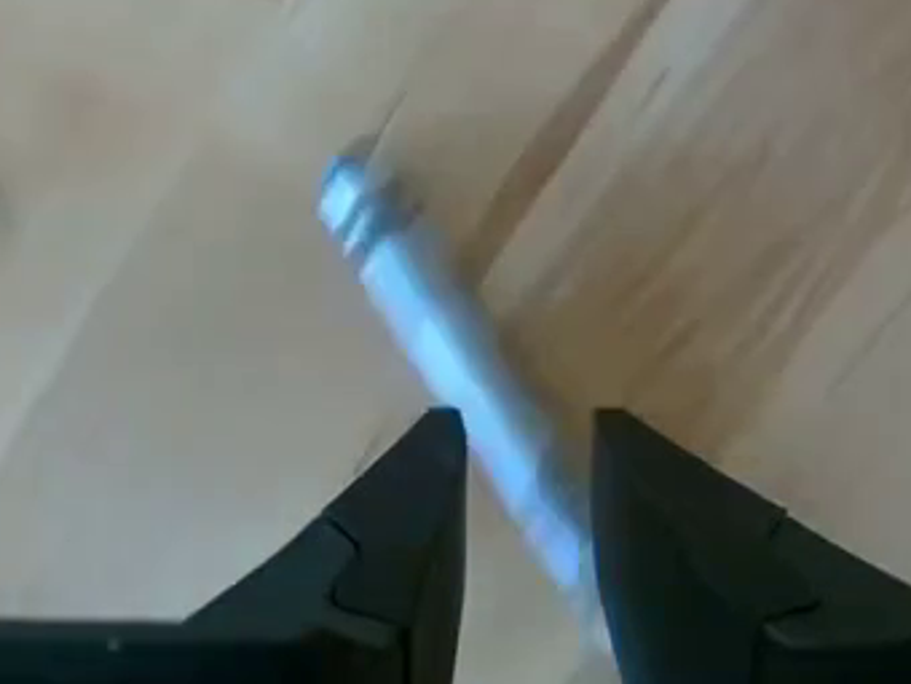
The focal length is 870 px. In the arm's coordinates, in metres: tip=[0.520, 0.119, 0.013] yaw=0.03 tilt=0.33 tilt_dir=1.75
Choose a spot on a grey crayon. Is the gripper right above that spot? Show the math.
Grey crayon: pixel (451, 360)
Going straight down, the gripper lands at: (532, 435)
Error right in the picture ≈ -0.012 m
Error up in the picture ≈ 0.011 m
Picture right, in the arm's axes = (cos(yaw), sin(yaw)) = (cos(0.03), sin(0.03)) = (1.000, 0.030)
Picture up, in the arm's axes = (-sin(yaw), cos(yaw)) = (-0.030, 1.000)
Move = error right · picture right + error up · picture up = -0.012 · (1.000, 0.030) + 0.011 · (-0.030, 1.000) = (-0.012, 0.011) m
New position = tip + move = (0.520, 0.119) + (-0.012, 0.011) = (0.508, 0.130) m
Distance to move = √((-0.012)² + 0.011²) = 0.016 m
Lined up (within 0.02 m)? 0.016 < 0.02, so yes
